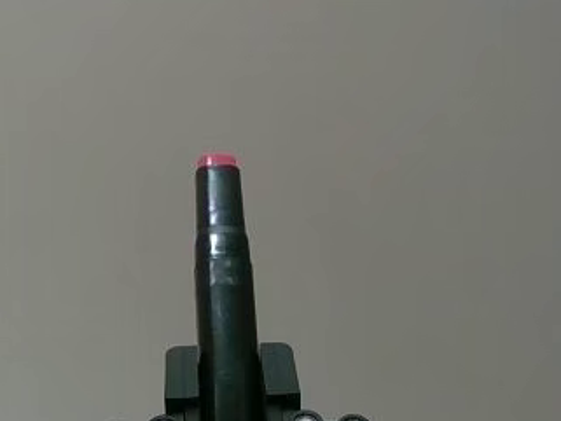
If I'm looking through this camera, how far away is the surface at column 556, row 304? 275 millimeters or so.
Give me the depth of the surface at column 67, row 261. About 325 millimeters from the camera.
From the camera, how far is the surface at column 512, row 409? Roughly 289 millimeters.
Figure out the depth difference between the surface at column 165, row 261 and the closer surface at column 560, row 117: About 53 millimeters further away.
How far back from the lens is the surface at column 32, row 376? It's 346 millimeters away.
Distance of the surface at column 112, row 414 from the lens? About 339 millimeters from the camera.
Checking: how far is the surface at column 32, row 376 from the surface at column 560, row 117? Best guess: 271 millimeters.
